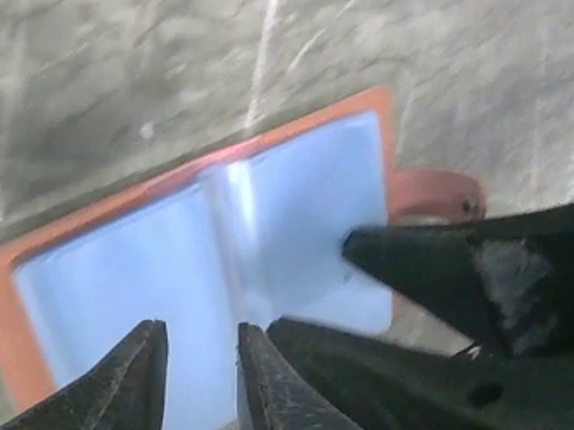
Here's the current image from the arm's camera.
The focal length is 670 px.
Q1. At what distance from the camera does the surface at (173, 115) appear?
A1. 19.9cm

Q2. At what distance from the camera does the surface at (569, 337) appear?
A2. 21.8cm

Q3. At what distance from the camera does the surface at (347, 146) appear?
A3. 24.3cm

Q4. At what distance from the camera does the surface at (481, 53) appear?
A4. 28.4cm

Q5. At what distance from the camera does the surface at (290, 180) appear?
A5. 23.1cm

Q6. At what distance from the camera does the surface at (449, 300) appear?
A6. 23.3cm

